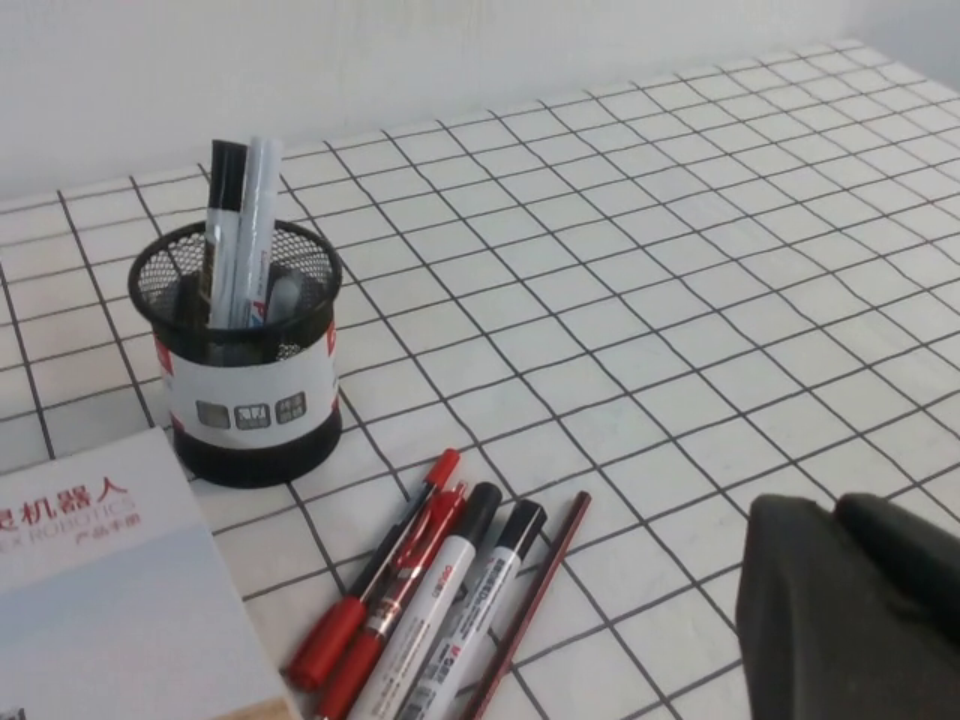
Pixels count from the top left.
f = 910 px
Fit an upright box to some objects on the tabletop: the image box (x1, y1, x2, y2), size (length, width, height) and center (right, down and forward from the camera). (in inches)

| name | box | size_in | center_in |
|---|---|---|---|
| black mesh pen holder | [129, 220, 342, 489] | [3.4, 3.0, 3.9] | [-4.3, 0.1, 17.0] |

